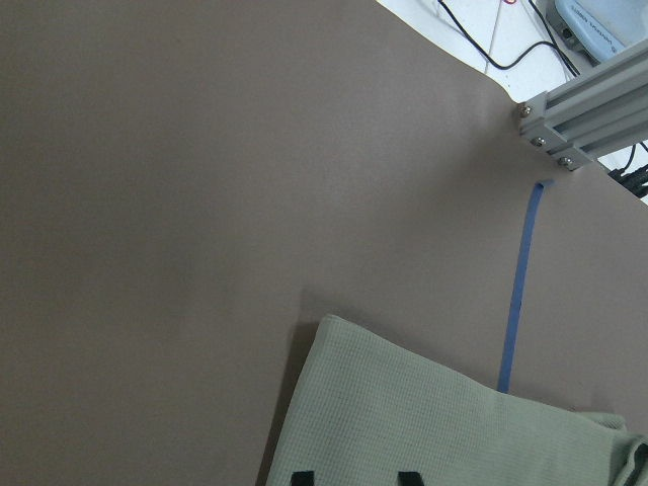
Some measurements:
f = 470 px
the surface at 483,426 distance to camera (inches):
11
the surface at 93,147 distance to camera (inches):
9
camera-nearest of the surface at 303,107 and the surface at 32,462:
surface at 32,462
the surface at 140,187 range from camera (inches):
9
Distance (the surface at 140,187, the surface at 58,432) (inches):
5
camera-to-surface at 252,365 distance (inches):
10
